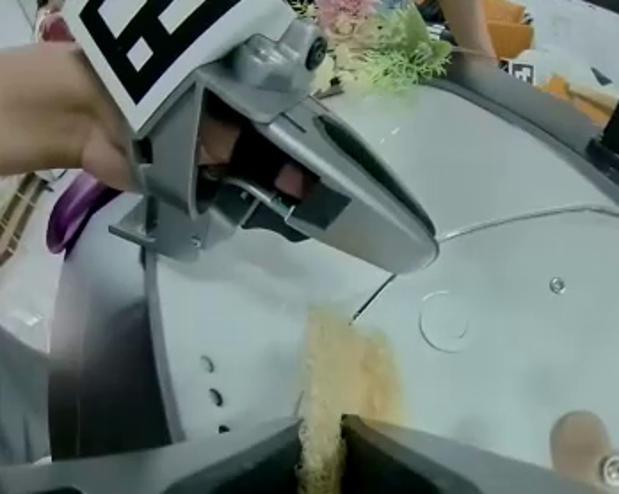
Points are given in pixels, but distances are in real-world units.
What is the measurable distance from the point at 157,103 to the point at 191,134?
24 millimetres

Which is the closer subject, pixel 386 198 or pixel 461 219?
pixel 386 198

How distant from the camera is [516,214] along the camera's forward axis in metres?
0.153

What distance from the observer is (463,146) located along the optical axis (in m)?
0.199

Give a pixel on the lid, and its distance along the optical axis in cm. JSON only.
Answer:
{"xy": [568, 350], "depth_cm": 10.3}

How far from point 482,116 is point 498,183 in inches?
3.42

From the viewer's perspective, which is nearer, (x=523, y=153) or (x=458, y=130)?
(x=523, y=153)

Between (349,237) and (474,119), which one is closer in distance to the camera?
(349,237)

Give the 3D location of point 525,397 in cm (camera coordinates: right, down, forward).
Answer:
(11.5, 7.7, 10.2)

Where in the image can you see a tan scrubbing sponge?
(338,388)

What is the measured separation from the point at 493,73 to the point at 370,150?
0.782ft

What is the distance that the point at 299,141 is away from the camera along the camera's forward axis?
0.346 feet

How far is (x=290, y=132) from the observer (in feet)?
0.346

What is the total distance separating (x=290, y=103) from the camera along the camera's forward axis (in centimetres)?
11.9

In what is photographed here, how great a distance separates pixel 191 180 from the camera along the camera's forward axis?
10.9 centimetres

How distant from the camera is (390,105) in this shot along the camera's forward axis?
0.255 meters

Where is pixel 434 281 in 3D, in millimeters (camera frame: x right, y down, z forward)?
(76, 20, 152)

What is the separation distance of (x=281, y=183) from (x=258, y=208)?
0.105ft

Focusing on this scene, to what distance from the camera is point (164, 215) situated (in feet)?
0.469
